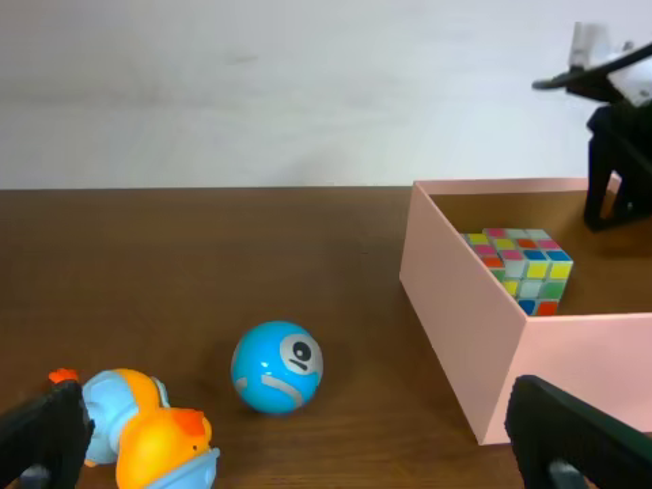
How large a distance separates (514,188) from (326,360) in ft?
0.73

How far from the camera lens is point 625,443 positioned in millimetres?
67

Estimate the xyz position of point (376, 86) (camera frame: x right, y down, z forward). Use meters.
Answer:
(0.064, -0.201, 0.563)

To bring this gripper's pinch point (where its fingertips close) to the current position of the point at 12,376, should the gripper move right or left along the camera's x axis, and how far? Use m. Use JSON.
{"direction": "left", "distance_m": 0.220}

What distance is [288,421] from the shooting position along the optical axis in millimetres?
285

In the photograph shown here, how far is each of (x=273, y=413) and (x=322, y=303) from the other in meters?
0.14

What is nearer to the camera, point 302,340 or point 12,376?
point 302,340

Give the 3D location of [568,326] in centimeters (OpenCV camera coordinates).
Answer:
(12.5, 4.3, 23.4)

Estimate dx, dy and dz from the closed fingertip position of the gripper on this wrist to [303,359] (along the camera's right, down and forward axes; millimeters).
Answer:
(-8, 35, 171)

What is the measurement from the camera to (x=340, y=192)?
611 millimetres

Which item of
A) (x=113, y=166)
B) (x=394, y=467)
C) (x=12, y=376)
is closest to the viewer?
(x=394, y=467)

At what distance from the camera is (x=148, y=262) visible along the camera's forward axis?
43.9 cm

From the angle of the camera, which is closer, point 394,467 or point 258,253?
point 394,467

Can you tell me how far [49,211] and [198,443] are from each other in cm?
43.9

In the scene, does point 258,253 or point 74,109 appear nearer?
point 258,253

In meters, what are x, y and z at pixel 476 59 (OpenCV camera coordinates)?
(0.187, -0.232, 0.559)

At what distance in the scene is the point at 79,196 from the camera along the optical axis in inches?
22.50

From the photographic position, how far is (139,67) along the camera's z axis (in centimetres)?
52.2

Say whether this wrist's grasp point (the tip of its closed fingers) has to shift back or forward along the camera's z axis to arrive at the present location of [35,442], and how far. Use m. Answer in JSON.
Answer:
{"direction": "back", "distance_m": 0.021}

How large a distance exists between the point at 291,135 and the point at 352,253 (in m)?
0.20

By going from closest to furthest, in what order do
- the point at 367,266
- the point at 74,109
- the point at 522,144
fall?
the point at 367,266 < the point at 74,109 < the point at 522,144

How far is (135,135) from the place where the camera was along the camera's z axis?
22.10 inches

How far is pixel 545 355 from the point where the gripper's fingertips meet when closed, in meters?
0.19

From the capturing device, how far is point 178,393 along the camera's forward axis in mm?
300

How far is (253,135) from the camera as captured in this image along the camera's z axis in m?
0.58

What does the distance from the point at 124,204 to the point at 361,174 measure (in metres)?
0.32

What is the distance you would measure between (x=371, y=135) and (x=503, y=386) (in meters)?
0.41
